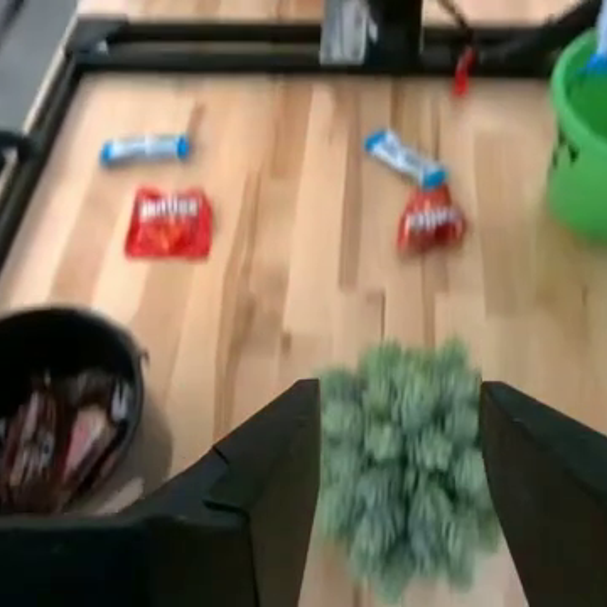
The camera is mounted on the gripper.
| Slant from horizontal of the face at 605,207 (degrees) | 77 |
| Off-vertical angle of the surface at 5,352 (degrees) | 14 |
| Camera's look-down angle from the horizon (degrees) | 61 |
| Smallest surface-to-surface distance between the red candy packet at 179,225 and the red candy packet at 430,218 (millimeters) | 178 |
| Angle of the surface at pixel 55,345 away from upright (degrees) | 18 |
